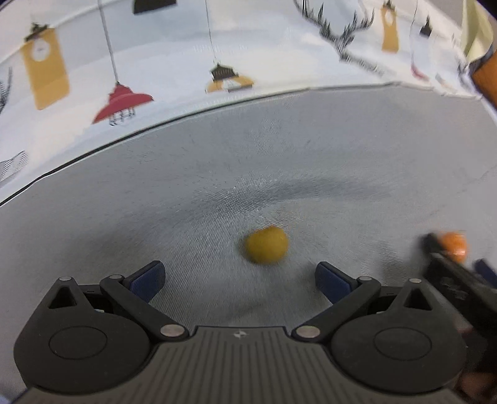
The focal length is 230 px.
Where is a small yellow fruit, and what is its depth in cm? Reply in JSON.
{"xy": [266, 245], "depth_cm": 15.2}
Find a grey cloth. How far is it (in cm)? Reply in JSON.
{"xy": [310, 155], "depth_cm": 20.7}
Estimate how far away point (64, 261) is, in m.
0.148
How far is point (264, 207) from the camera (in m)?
0.179
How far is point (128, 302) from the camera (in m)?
0.070
